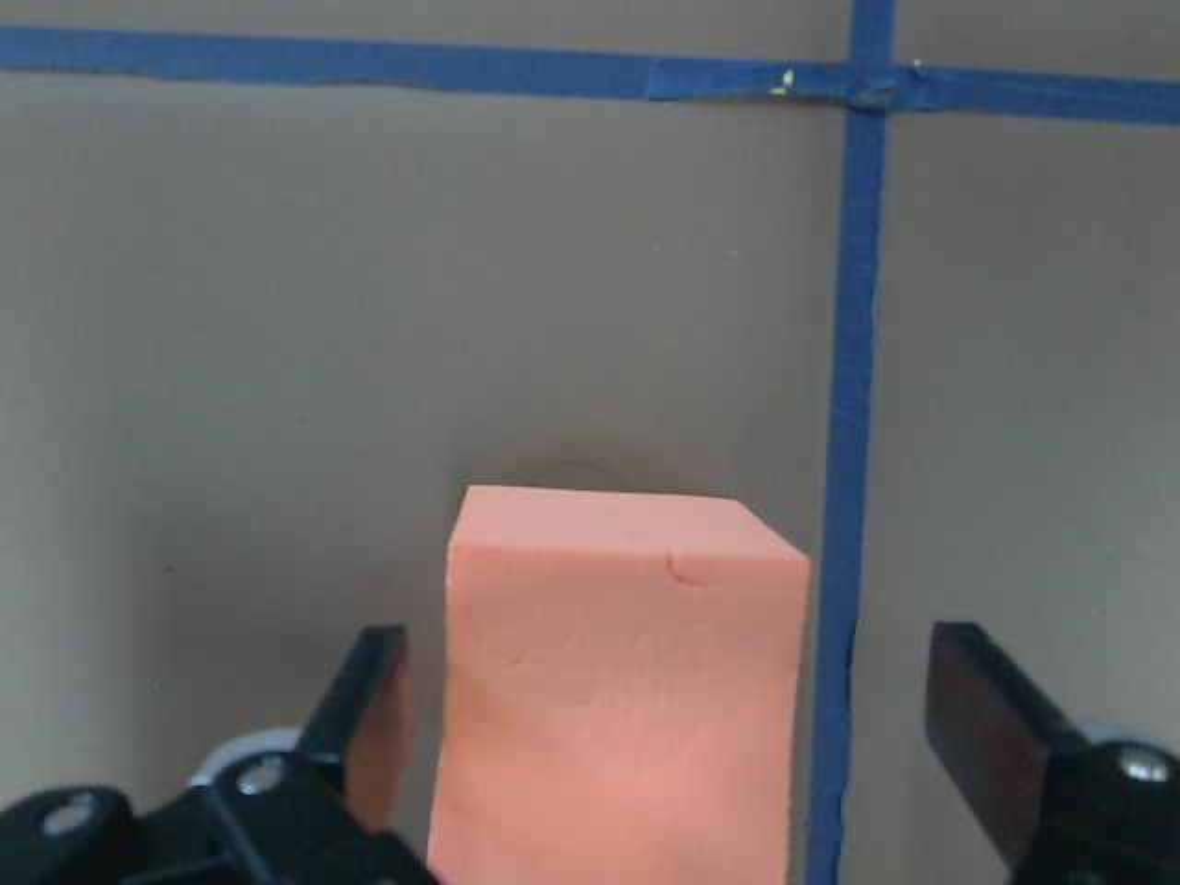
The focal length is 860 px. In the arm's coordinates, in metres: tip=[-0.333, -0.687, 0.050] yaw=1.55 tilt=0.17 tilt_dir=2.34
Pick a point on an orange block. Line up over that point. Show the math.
Orange block: pixel (624, 627)
Where the gripper would land: (667, 649)
Gap right in the picture ≈ -0.010 m
Gap up in the picture ≈ 0.010 m
Picture right, in the arm's axes = (cos(yaw), sin(yaw)) = (cos(1.55), sin(1.55)) = (0.021, 1.000)
Picture up, in the arm's axes = (-sin(yaw), cos(yaw)) = (-1.000, 0.021)
Move = gap right × picture right + gap up × picture up = -0.010 × (0.021, 1.000) + 0.010 × (-1.000, 0.021) = (-0.010, -0.010) m
Target = tip + move = (-0.333, -0.687) + (-0.010, -0.010) = (-0.343, -0.697) m
Distance to move = √((-0.010)² + (-0.010)²) = 0.014 m
Lined up already (within 0.02 m)? 0.014 < 0.02, so yes
